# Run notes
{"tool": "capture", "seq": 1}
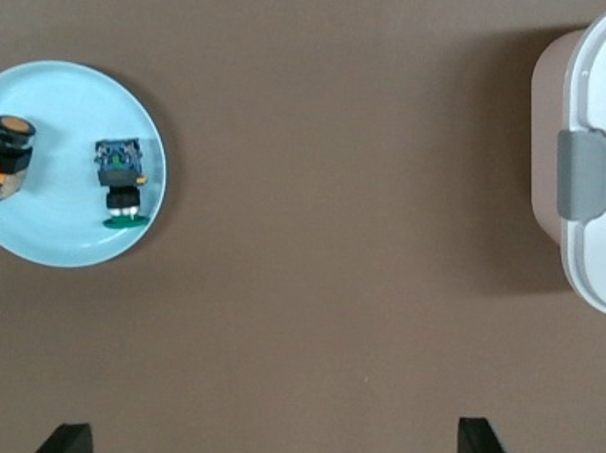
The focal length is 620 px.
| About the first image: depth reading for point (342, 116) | 21.9 in. |
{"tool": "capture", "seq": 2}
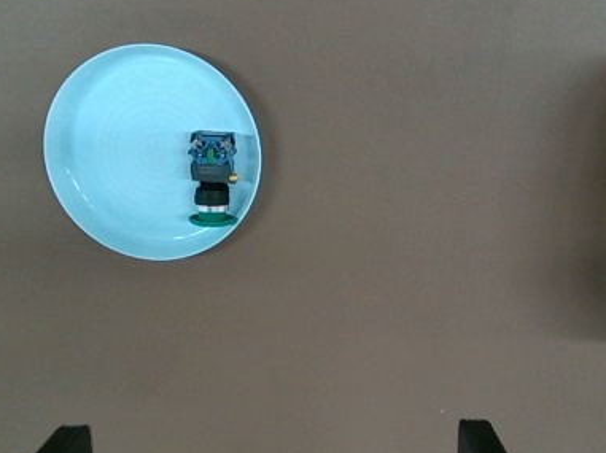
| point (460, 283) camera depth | 21.8 in. |
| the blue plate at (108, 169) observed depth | 21.2 in. |
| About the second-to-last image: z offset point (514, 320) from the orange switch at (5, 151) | 4.0 in. |
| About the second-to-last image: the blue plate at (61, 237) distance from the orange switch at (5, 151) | 3.8 in. |
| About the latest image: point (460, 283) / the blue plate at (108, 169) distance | 12.9 in. |
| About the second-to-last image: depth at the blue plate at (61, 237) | 22.7 in. |
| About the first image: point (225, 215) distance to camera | 22.8 in. |
